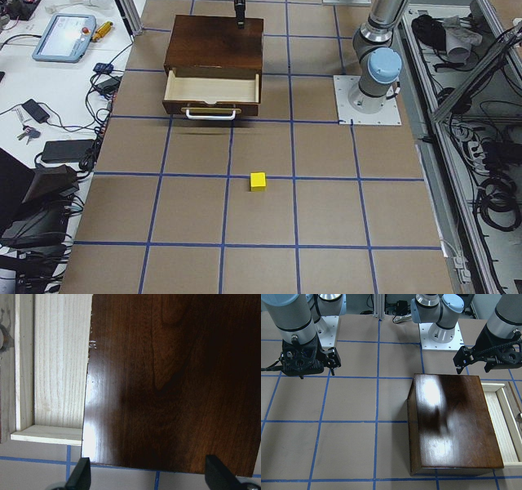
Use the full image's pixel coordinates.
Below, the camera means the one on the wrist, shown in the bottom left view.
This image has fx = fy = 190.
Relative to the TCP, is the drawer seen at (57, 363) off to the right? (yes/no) No.
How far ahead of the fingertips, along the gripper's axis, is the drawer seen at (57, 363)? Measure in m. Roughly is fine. Around 0.19 meters forward.
